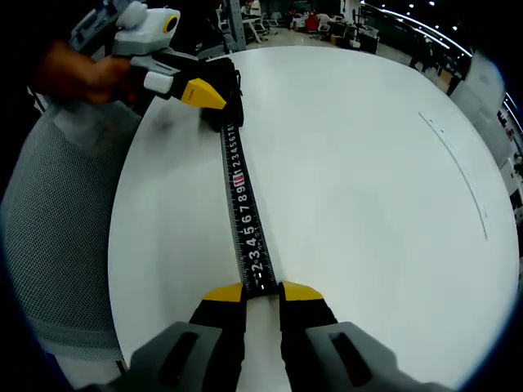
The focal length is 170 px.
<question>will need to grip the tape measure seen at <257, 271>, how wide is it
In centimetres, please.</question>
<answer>2.3 centimetres.</answer>
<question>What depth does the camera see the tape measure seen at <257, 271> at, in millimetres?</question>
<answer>119 millimetres.</answer>
